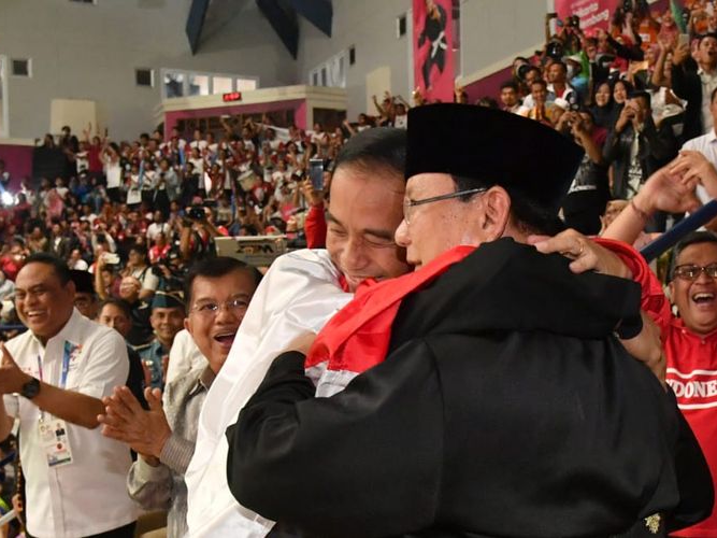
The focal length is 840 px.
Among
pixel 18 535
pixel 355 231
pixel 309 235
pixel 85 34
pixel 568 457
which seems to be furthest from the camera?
pixel 85 34

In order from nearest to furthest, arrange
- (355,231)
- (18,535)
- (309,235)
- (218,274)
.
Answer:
(355,231) → (218,274) → (309,235) → (18,535)

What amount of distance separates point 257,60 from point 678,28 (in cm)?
1871

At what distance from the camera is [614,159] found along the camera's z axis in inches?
230

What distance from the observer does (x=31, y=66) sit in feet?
72.8

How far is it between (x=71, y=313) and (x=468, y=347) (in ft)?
8.84

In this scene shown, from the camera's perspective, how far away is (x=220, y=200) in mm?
15586

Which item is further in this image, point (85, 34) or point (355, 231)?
point (85, 34)

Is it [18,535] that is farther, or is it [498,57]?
[498,57]

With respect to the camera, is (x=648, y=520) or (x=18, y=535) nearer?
(x=648, y=520)

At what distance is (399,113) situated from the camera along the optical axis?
549 inches

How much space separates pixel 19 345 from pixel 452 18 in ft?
38.1

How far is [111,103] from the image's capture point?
22838 millimetres

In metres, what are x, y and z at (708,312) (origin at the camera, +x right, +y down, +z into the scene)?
(1.09, 0.14, 2.58)

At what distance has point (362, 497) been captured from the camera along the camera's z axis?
0.95 m

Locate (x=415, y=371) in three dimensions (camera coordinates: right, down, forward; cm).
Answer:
(6, 12, 94)

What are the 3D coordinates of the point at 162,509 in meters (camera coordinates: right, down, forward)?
(-0.53, 0.65, 2.29)

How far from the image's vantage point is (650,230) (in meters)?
4.92

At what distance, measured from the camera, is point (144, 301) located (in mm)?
7523

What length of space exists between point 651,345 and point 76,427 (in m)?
2.48

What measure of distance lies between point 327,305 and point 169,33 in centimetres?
2422

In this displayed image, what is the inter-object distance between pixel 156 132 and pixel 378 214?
18999 millimetres

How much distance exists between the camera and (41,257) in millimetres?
3352
